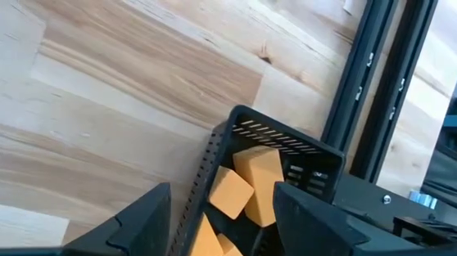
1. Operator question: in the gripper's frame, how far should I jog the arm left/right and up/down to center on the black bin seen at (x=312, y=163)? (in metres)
Right by 0.090 m, down by 0.041 m.
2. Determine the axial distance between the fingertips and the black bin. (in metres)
0.125 m.
